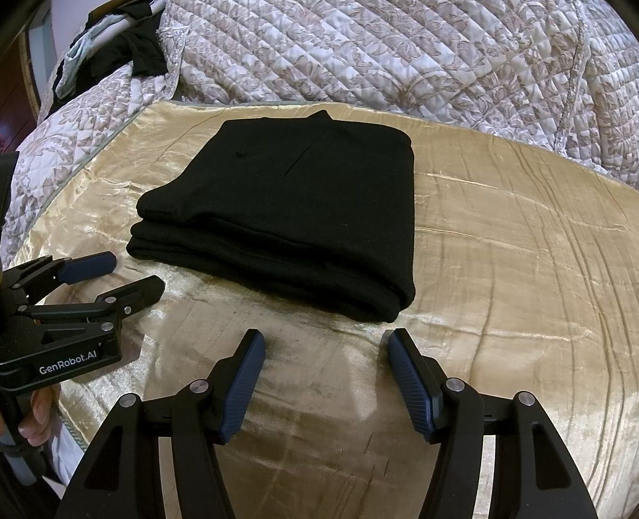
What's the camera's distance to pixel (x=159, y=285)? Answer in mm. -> 140
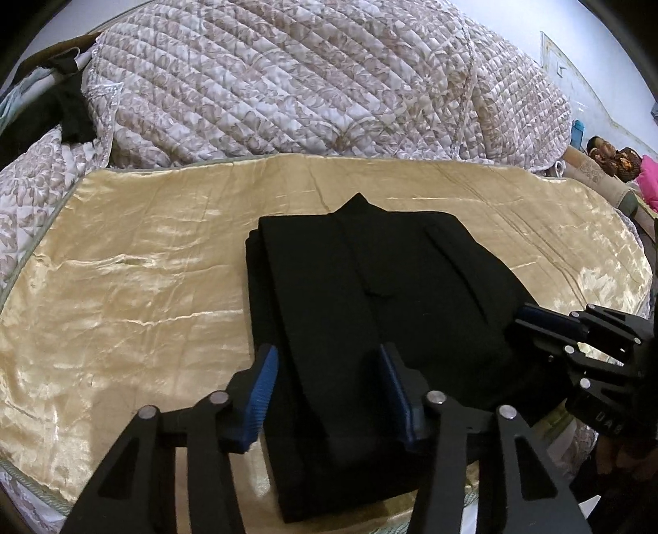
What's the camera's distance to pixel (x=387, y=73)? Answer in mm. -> 344
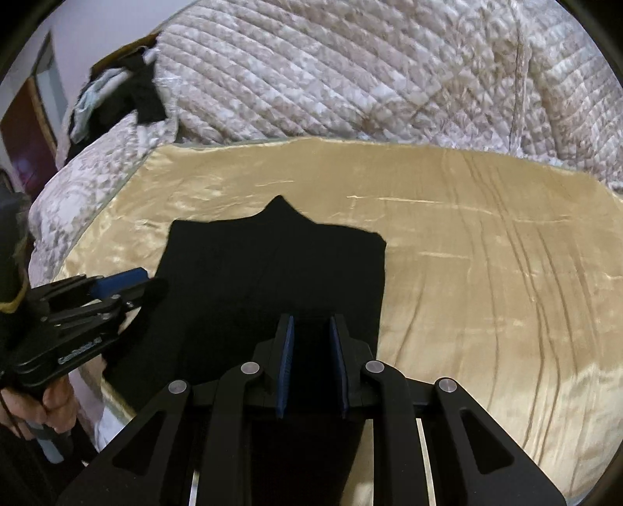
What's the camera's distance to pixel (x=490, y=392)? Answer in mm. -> 97
